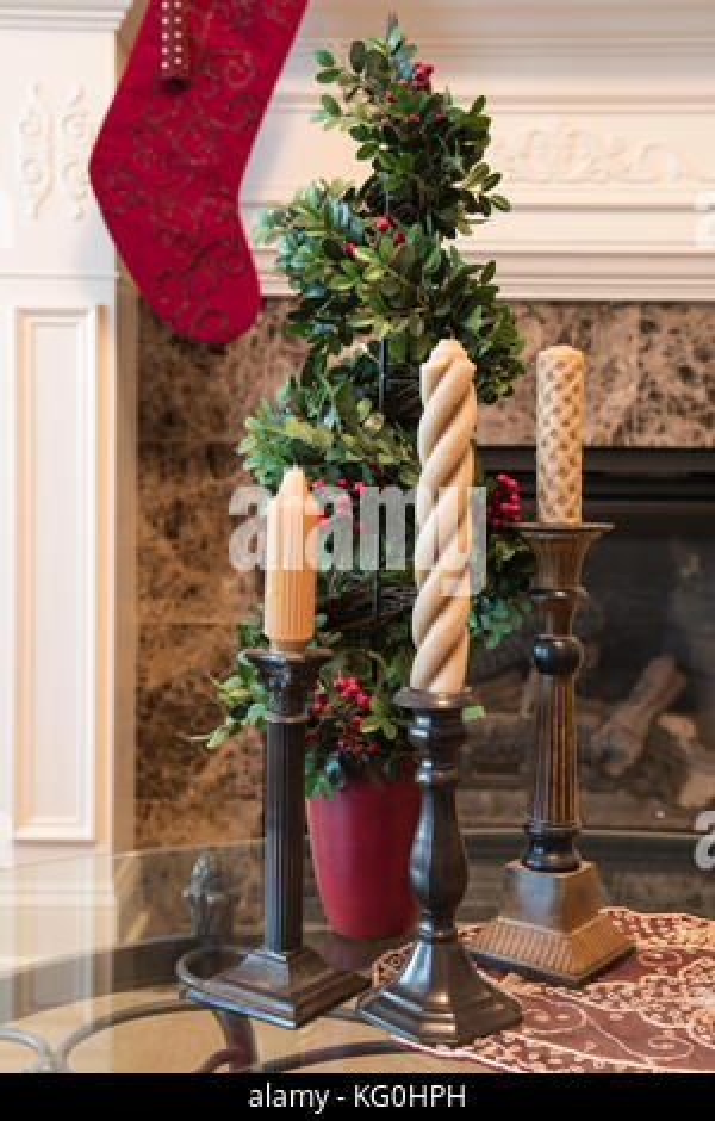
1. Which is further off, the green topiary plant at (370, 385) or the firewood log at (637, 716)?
The firewood log
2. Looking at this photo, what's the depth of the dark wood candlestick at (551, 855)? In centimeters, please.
About 122.8 centimeters
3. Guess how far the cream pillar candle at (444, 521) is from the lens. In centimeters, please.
About 111.6 centimeters
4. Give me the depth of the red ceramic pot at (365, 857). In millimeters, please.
About 1286 millimeters
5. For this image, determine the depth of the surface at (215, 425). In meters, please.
About 2.296 meters
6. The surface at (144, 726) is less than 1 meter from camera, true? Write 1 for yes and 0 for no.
0
